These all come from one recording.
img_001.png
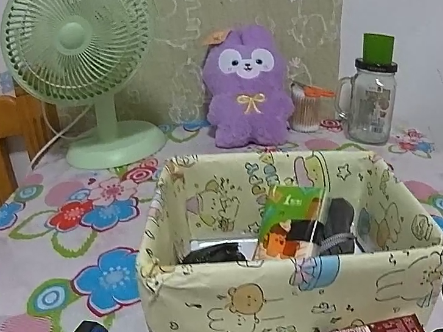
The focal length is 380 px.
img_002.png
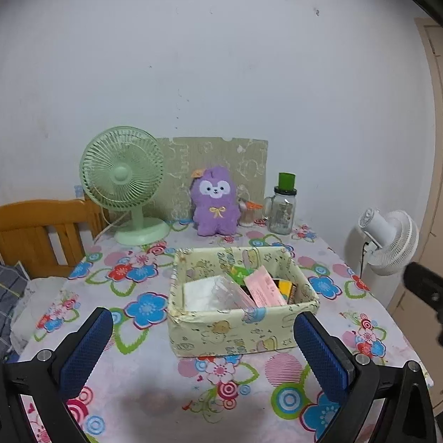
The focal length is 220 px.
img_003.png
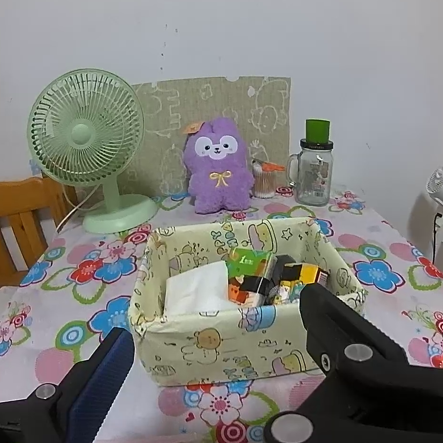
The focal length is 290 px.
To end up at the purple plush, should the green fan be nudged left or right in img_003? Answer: right
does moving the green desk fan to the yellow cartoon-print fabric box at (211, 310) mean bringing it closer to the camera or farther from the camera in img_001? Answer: closer
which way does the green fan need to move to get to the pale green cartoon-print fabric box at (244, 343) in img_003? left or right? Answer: right
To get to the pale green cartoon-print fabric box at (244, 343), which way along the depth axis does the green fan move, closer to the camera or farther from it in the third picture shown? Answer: closer
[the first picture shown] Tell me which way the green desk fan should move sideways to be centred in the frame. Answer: right
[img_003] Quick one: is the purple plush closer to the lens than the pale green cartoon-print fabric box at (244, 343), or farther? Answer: farther
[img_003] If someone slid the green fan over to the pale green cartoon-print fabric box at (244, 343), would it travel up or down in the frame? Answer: down
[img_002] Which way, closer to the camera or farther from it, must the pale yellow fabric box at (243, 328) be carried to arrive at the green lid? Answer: farther
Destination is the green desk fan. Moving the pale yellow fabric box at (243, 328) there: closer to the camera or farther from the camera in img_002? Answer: farther
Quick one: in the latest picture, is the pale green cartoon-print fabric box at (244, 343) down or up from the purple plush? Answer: down
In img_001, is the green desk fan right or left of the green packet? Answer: left
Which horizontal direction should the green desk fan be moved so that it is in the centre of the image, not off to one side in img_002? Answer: right
